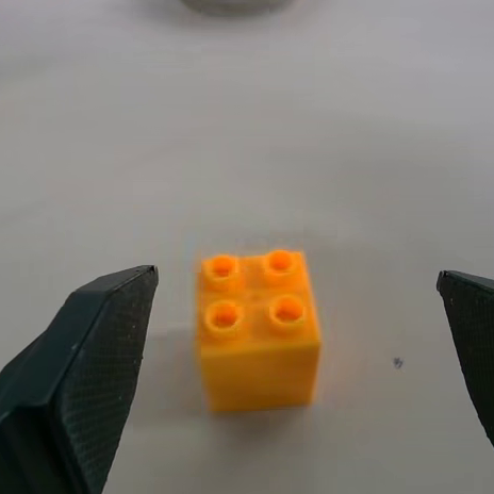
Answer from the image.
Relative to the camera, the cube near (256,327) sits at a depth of 11 centimeters.
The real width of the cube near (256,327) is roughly 3 centimeters.
